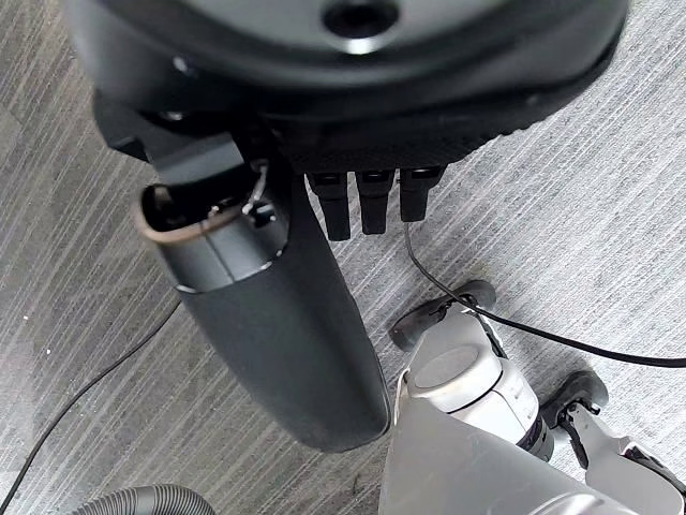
Tell which is farther away: the point at column 300, row 353 or the point at column 331, row 497.

The point at column 331, row 497

Tell which is farther away: the point at column 338, row 433 or the point at column 431, row 441.

The point at column 431, row 441

Tell which is farther away: the point at column 302, row 161 or the point at column 649, row 254.

The point at column 649, row 254

